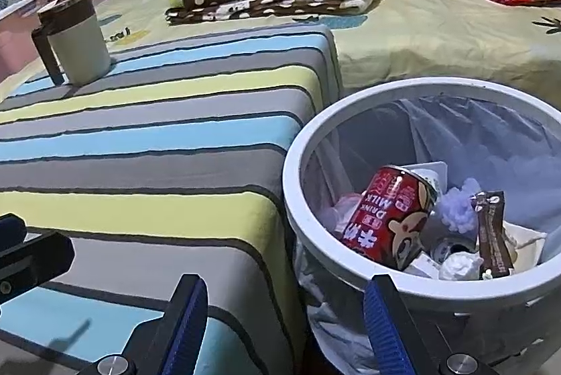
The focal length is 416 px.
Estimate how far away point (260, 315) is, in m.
0.26
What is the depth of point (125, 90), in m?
0.50
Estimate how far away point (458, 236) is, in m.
0.29
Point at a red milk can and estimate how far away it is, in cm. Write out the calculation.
Location: (385, 226)
Opposite edges: (359, 199), (422, 230)
Size in the image = √((422 - 359)² + (230 - 199)²) = 70 px
Actual size ≈ 5.0 cm
Distance = focal length × actual size / size in the image = 416 × 5.0 / 70 = 29.7 cm
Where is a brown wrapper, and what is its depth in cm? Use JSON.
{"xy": [489, 232], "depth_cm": 25.4}
